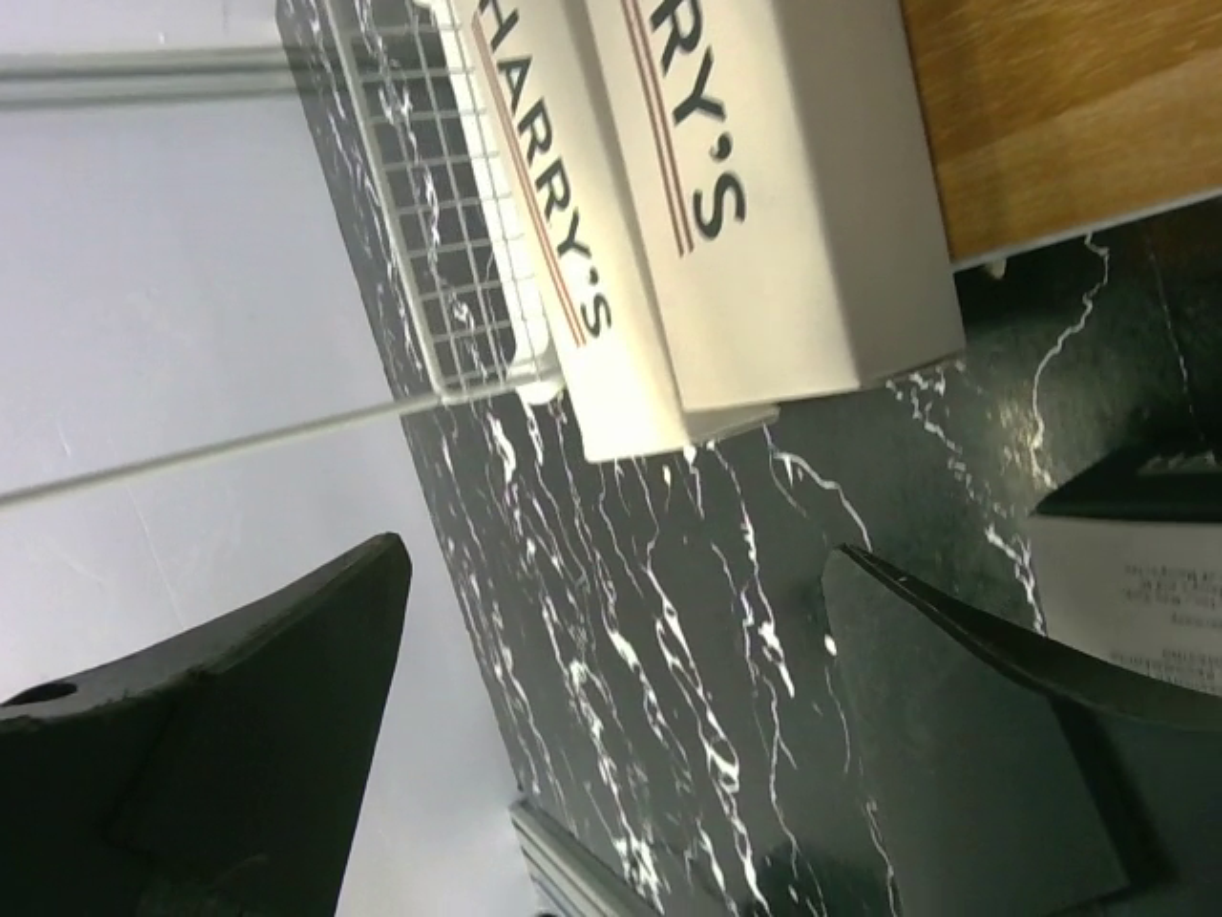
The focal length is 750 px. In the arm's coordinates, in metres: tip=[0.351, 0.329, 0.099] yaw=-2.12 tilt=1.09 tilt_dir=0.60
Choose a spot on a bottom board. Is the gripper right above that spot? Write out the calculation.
Bottom board: at (1070, 115)
Where the gripper would land: (909, 460)
Gap right in the picture ≈ 0.028 m
Gap up in the picture ≈ 0.081 m
Picture right, in the arm's axes = (cos(yaw), sin(yaw)) = (cos(-2.12), sin(-2.12)) = (-0.522, -0.853)
Picture up, in the arm's axes = (-sin(yaw), cos(yaw)) = (0.853, -0.522)
Move = gap right × picture right + gap up × picture up = 0.028 × (-0.522, -0.853) + 0.081 × (0.853, -0.522) = (0.054, -0.066) m
Target = tip + move = (0.351, 0.329) + (0.054, -0.066) = (0.405, 0.263) m
Distance to move = √(0.054² + (-0.066)²) = 0.085 m
Lined up (within 0.02 m)? 0.085 ≥ 0.02, so no
